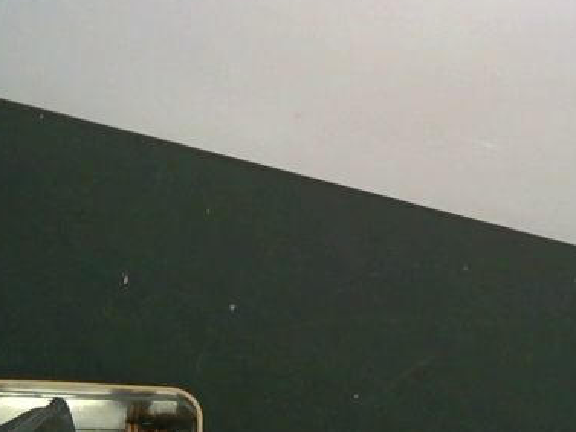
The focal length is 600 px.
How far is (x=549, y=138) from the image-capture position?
2.011ft

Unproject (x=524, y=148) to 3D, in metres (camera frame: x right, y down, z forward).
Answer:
(0.255, -0.072, 0.624)

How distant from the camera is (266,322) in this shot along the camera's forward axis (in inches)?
19.00

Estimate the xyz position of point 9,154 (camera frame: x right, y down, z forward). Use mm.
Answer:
(-246, -54, 564)

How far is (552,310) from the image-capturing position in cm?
57.6

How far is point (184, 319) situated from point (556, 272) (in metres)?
0.406

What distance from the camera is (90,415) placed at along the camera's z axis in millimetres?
373

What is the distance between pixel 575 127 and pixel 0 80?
58.4 cm

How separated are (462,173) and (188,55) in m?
0.311

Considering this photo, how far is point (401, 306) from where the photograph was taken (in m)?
0.531

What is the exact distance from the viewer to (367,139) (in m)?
0.633

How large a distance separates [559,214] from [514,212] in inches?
2.17

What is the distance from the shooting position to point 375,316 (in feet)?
1.686

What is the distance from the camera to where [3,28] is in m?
0.589

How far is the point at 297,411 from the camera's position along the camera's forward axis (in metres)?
0.426

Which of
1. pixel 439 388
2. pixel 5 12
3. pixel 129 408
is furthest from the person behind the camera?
pixel 5 12

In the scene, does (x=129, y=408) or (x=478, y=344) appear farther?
(x=478, y=344)

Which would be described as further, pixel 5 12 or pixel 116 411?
pixel 5 12

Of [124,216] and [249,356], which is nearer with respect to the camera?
[249,356]

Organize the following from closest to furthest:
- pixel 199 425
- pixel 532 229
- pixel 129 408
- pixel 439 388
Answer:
pixel 199 425, pixel 129 408, pixel 439 388, pixel 532 229

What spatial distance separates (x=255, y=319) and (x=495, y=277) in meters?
0.264

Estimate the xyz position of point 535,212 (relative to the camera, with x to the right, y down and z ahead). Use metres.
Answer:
(0.290, -0.004, 0.676)

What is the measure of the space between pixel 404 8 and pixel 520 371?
34.3 cm
